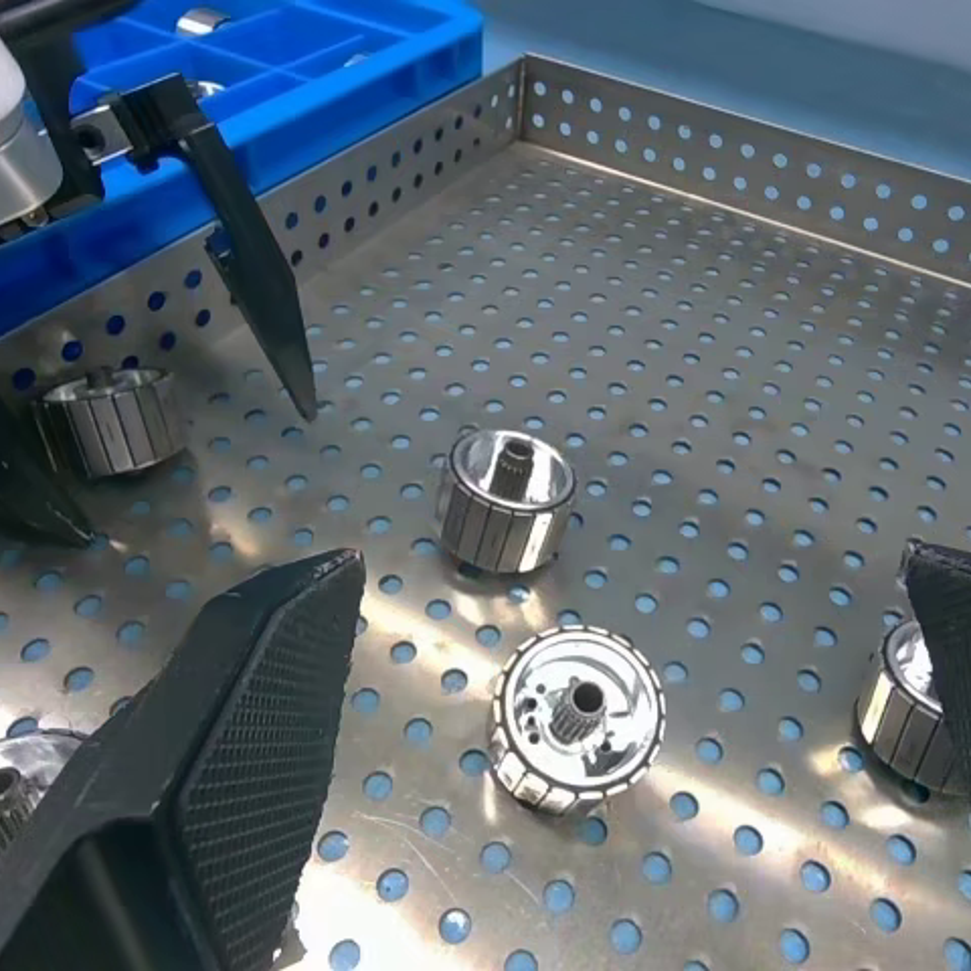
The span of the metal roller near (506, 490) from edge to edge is 37 mm.
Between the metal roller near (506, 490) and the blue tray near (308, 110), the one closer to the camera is the metal roller.
